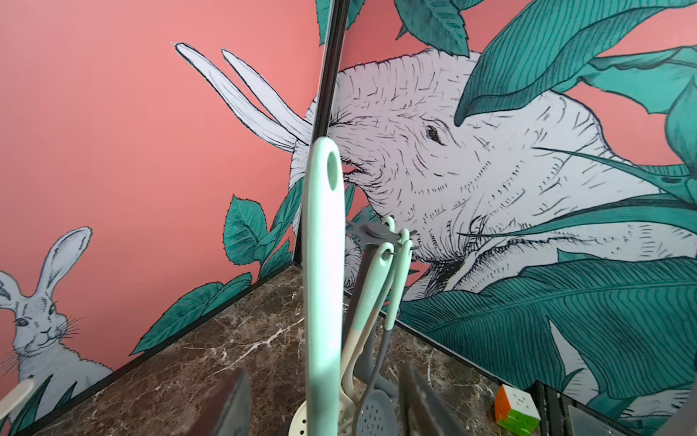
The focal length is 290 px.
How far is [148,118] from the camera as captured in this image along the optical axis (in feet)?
1.504

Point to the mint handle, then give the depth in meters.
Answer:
(321,278), 0.063 meters

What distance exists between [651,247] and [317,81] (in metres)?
0.810

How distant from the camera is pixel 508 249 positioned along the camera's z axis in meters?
0.736

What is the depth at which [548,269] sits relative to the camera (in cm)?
70.9

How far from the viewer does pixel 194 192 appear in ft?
1.916

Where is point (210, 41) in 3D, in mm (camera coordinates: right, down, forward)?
(-255, -303, 513)

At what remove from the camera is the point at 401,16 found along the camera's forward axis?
71.6 cm

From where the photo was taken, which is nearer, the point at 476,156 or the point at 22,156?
the point at 22,156

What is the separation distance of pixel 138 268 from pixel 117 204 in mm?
131

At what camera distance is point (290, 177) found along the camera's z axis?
33.84 inches

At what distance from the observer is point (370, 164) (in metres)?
0.845

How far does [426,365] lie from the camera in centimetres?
73.6

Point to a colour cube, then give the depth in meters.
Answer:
[516, 410], 0.619 meters

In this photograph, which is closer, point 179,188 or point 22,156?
point 22,156

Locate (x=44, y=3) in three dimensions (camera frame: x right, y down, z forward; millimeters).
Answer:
(-361, -238, 311)

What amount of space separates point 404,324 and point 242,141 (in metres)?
0.671

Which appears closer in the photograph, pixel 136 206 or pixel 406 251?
pixel 406 251

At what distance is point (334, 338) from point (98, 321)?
626 mm
